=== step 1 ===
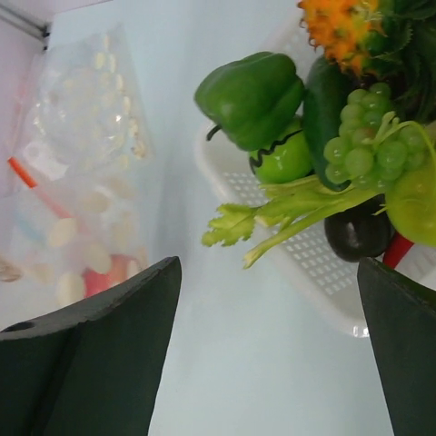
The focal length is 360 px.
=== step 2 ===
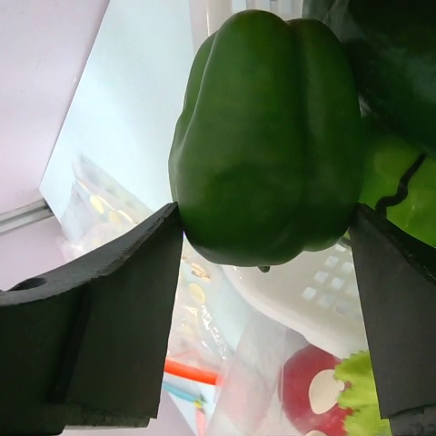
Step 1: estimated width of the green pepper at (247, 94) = 8.9 cm.
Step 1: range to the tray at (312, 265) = 32.1 cm.
